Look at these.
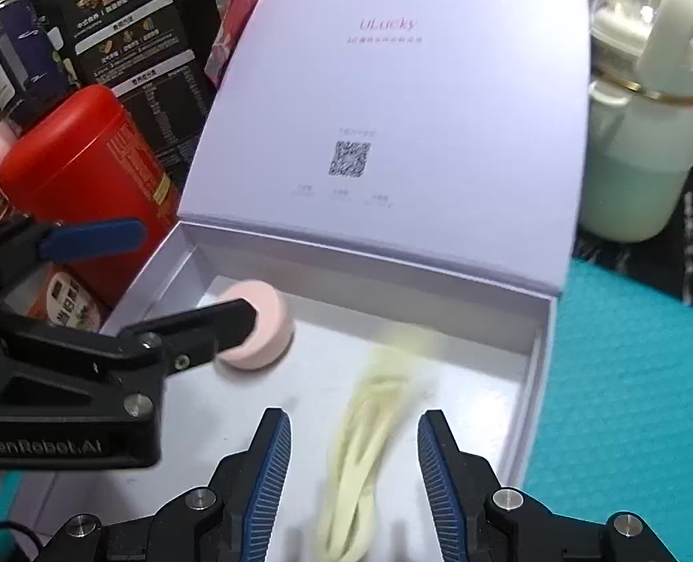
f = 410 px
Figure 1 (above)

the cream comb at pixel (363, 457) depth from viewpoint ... 187 mm
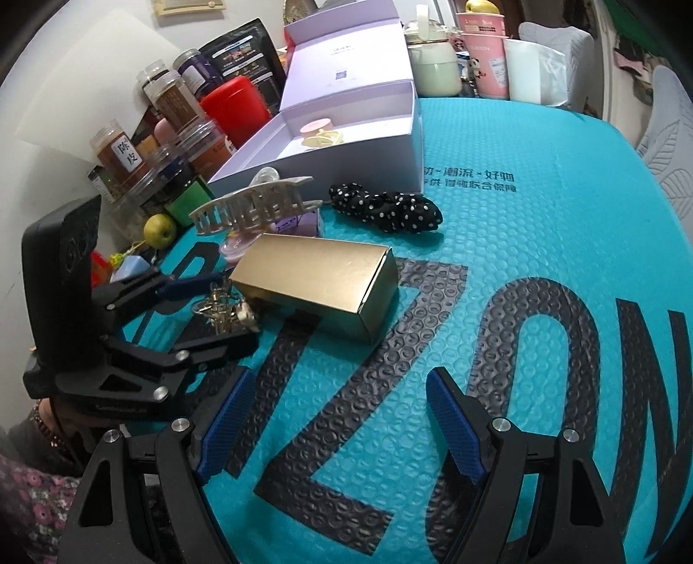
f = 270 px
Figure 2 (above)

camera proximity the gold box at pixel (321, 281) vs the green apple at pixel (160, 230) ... the gold box
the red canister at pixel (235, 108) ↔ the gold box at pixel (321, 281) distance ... 379 mm
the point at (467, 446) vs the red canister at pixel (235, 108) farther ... the red canister at pixel (235, 108)
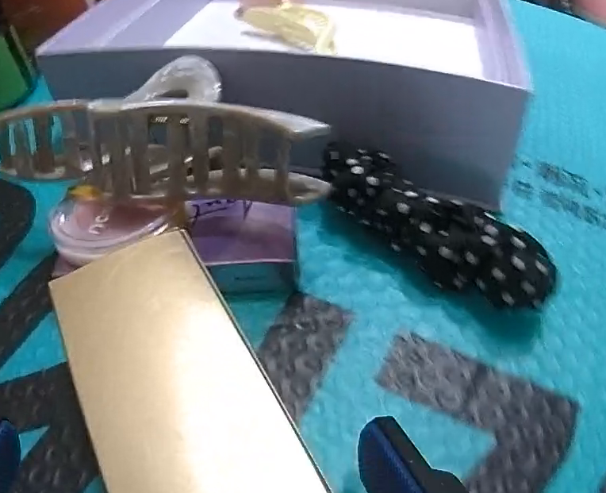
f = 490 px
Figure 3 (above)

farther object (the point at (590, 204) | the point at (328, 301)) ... the point at (590, 204)
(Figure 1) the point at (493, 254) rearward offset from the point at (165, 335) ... 53 mm
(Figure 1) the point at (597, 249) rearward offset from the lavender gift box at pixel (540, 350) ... 81 mm
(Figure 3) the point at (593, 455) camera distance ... 128 mm
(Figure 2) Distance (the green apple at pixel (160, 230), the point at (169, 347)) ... 203 mm
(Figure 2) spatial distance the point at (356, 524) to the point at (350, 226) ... 205 mm
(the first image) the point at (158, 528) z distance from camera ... 63 mm
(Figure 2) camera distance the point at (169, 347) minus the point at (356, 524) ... 112 mm
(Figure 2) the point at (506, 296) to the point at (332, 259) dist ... 104 mm
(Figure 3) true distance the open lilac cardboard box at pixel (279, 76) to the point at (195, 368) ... 121 mm
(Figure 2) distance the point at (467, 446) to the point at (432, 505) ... 52 mm
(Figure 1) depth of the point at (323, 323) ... 239 mm
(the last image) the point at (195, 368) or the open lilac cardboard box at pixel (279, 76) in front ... the point at (195, 368)
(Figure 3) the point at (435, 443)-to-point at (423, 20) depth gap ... 196 mm
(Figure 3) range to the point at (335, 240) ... 186 mm
